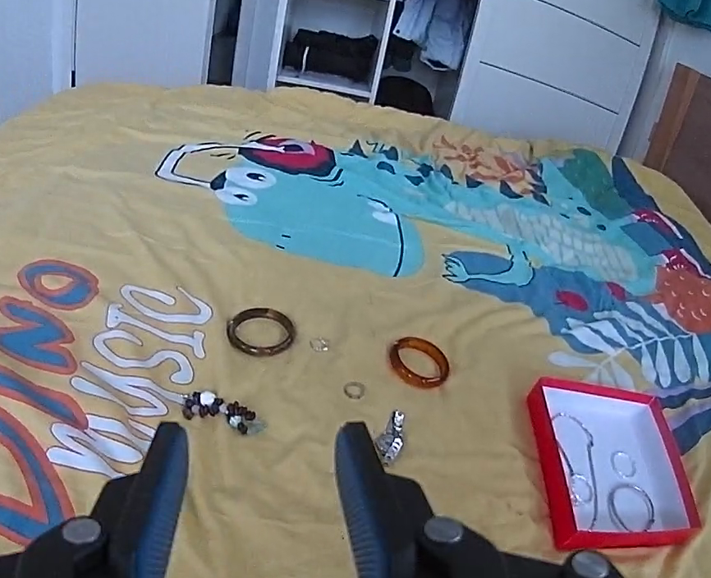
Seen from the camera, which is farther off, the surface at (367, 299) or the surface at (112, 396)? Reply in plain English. That would be the surface at (367, 299).
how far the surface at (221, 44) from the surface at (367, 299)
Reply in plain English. About 171.5 cm.
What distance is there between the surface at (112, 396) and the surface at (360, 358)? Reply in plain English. Around 27.6 cm, point to point.
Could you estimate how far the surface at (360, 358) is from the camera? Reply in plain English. Its depth is about 57.4 cm.
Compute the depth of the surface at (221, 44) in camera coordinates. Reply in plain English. About 190.3 cm from the camera.
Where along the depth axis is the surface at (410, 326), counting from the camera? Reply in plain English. Around 64.1 cm.
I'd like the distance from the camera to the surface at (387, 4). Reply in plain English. I'd estimate 159.8 cm.
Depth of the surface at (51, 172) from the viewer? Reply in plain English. The depth is 75.0 cm.
